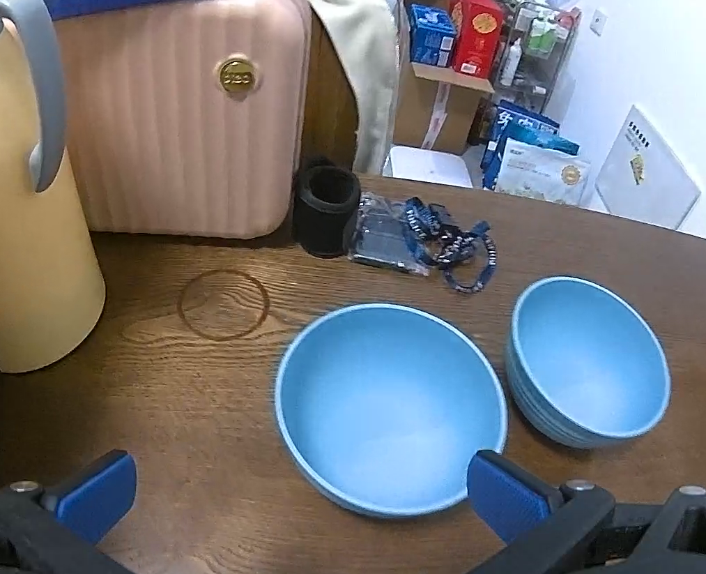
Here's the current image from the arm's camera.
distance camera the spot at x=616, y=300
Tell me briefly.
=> The camera is 41.2 cm from the spot at x=616, y=300.
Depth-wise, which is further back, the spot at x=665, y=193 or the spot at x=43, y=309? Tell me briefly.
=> It's the spot at x=665, y=193.
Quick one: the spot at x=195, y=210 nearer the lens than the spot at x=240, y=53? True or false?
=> False.
